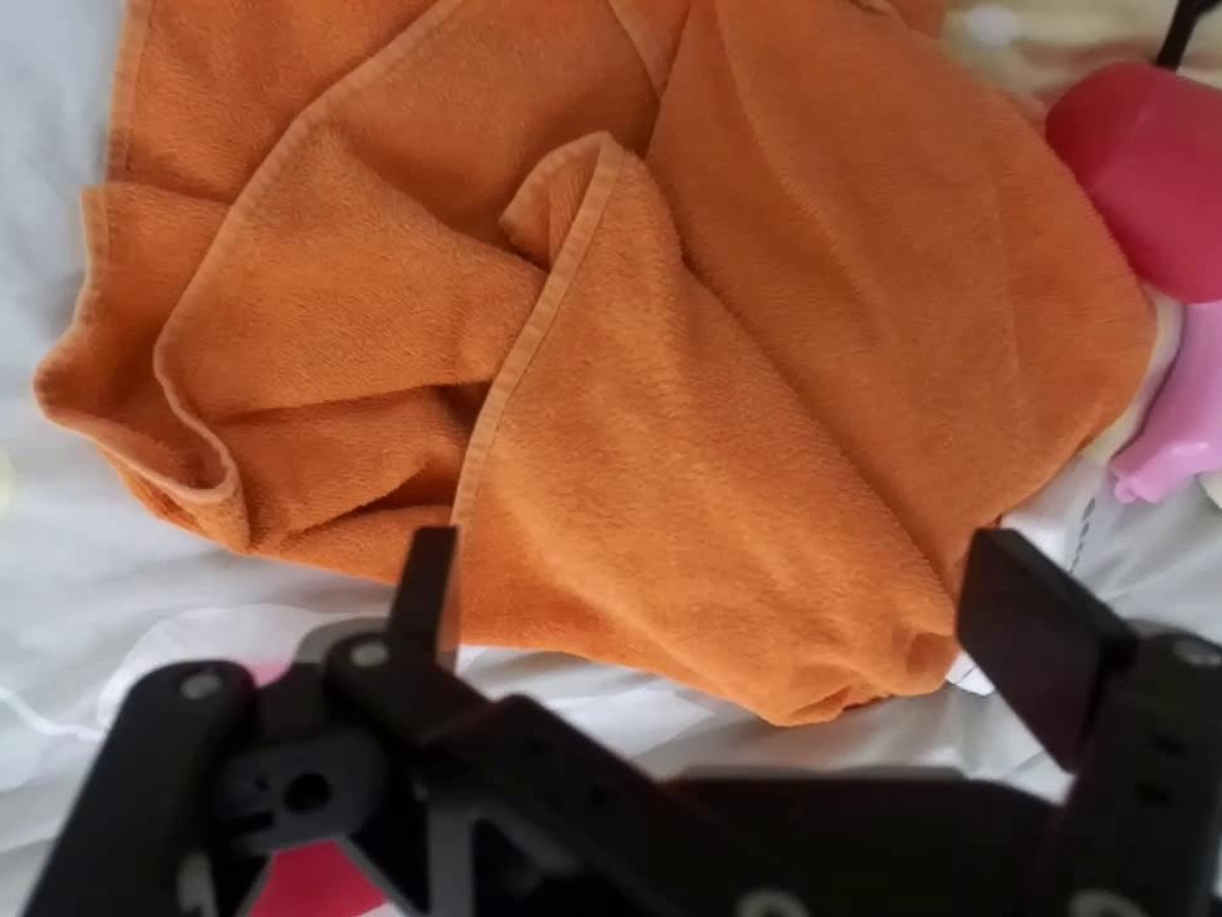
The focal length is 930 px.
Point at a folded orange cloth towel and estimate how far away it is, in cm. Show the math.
Location: (601, 371)
Endpoints: (107, 175), (1109, 426)
Size in pixels = sqrt((1109 - 107)^2 + (426 - 175)^2) = 1033 px
Actual size: about 39.1 cm
Depth = focal length * actual size / size in pixels = 930 * 39.1 / 1033 = 35.2 cm
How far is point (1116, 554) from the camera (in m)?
0.461
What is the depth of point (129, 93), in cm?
31.5
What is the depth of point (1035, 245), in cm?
33.6
